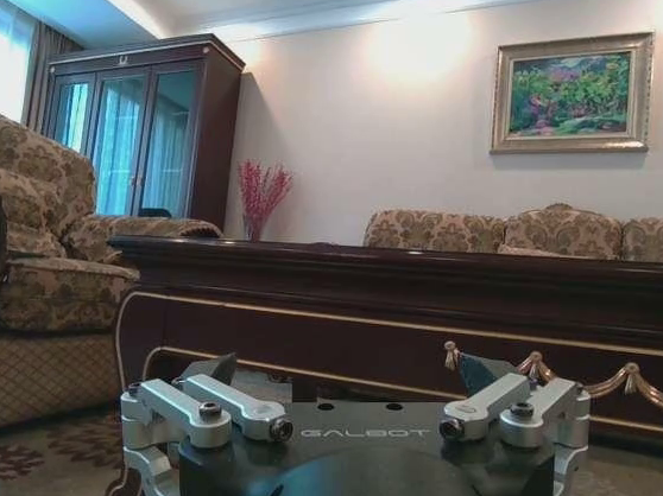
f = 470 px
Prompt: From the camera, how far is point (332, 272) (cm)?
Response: Its depth is about 71.5 cm.

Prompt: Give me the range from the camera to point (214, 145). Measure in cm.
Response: I'd say 327.5 cm.

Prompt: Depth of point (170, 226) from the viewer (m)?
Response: About 1.723 m.

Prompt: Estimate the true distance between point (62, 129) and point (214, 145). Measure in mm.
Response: About 1440 mm, straight-line.

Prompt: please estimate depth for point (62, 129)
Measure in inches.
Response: The depth is 146.5 in.

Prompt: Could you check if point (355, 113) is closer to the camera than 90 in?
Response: No.

